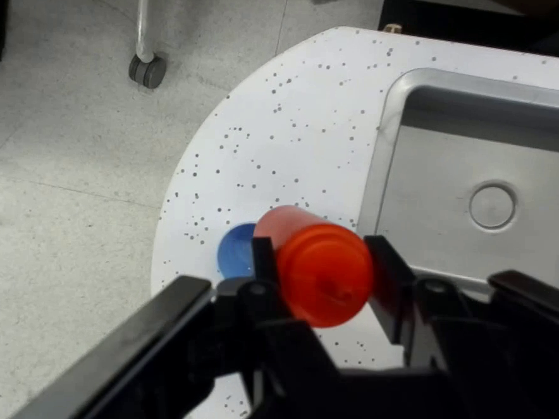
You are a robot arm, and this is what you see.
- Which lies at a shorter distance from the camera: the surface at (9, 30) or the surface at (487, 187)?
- The surface at (487, 187)
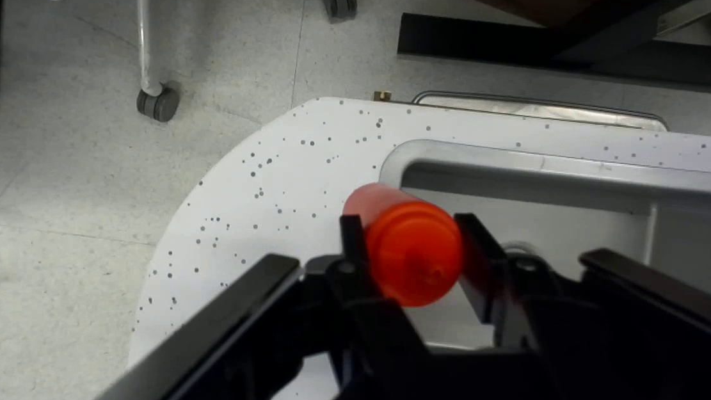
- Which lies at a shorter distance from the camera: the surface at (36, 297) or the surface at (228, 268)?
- The surface at (228, 268)
